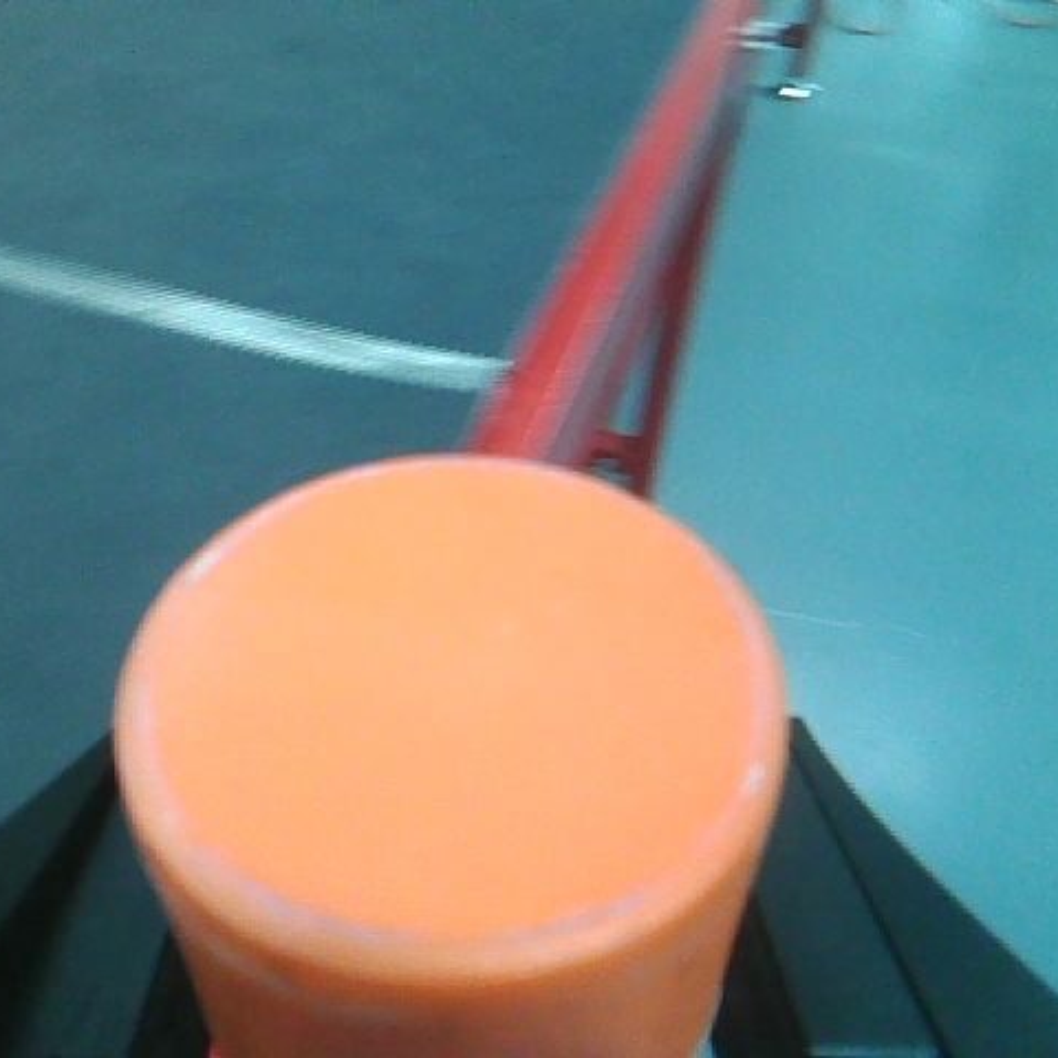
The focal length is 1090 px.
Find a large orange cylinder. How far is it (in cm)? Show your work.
Pixel: (450, 706)
Edge pixels: (115, 756), (785, 756)
Size in the image = 785 - 115 = 670 px
True size ≈ 4.8 cm
Distance from the camera = focal length * true size / size in the image = 1090 * 4.8 / 670 = 7.8 cm
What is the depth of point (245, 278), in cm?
61.3
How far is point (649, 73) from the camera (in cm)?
79.2
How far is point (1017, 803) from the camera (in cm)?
123.7
